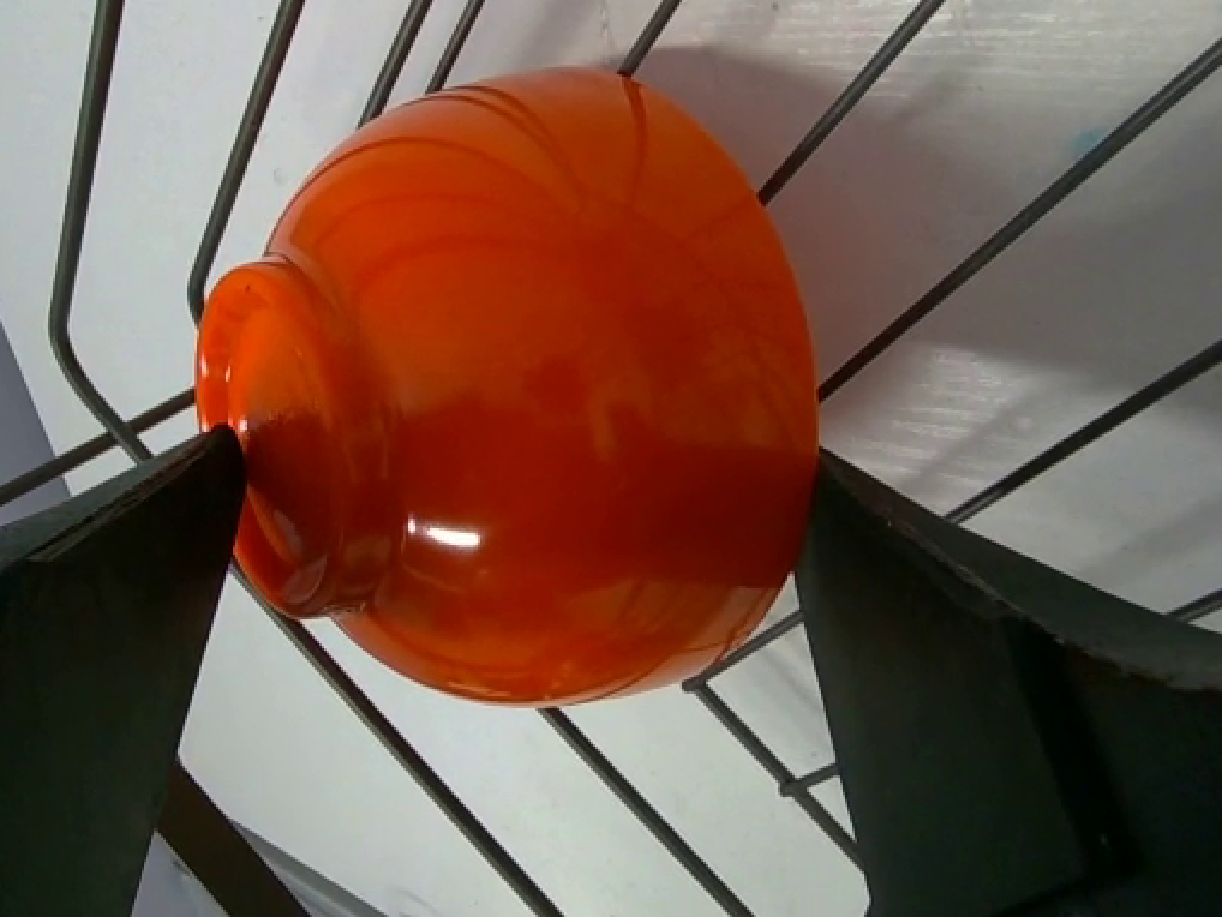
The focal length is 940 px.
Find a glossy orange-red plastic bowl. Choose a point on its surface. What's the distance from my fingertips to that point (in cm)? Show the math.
Where the fingertips would meet: pixel (513, 461), depth ≈ 14.9 cm
Glossy orange-red plastic bowl: pixel (510, 373), depth ≈ 11.7 cm
Forward = object depth - fingertip depth = 11.7 - 14.9 = -3.2 cm
Right of the fingertips ≈ 0.1 cm
Down from the fingertips ≈ -1.5 cm
Total distance = sqrt(forward^2 + right^2 + down^2) = sqrt((-3.2)^2 + 0.1^2 + (-1.5)^2) = 3.5 cm
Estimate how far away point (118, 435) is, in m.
0.19
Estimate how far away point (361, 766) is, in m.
0.37
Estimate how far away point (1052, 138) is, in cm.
14.3
